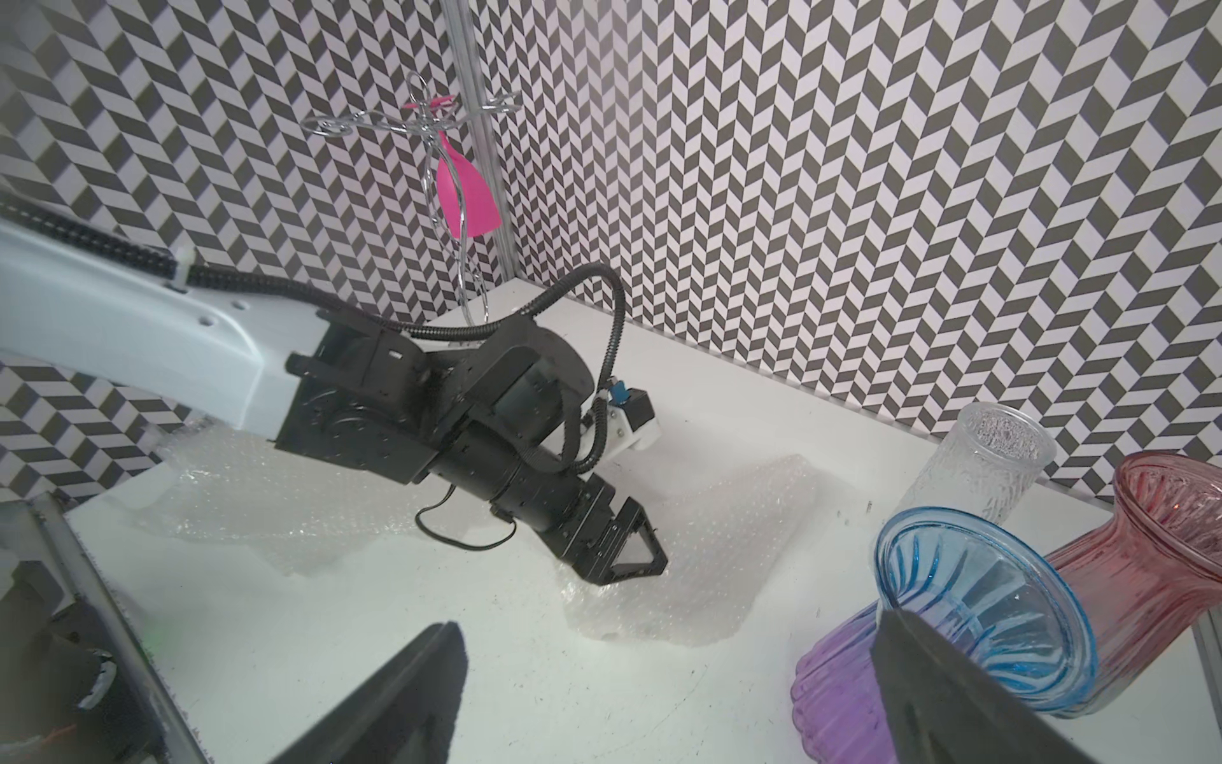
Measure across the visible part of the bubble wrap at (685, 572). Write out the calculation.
Real size ≈ 26.1 cm
Edges: (566, 616), (794, 532)
Apparent size = √((794 - 566)² + (616 - 532)²) = 243 px
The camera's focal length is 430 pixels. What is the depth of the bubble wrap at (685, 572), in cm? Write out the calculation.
Depth = focal length · real size / apparent size = 430 · 26.1 / 243 = 46.2 cm
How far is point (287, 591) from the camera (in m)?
0.42
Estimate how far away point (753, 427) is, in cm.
61.6
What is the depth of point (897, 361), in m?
0.58
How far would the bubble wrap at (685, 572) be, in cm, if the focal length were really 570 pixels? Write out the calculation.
Depth = focal length · real size / apparent size = 570 · 26.1 / 243 = 61.2 cm
